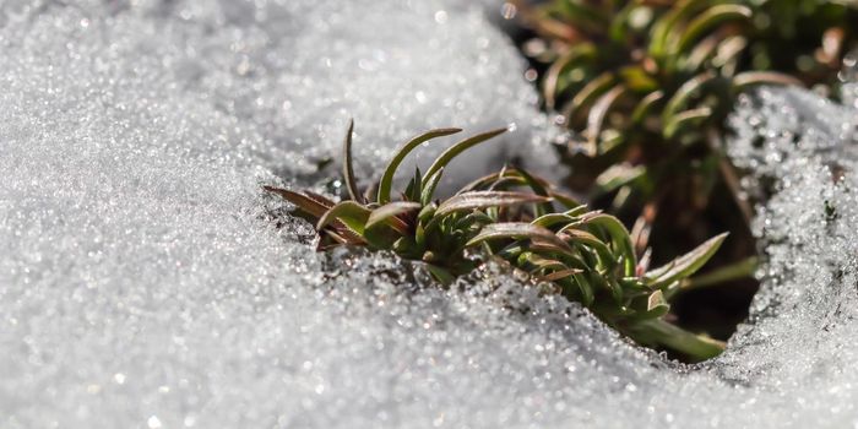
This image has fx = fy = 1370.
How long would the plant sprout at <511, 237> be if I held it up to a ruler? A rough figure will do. 3 inches
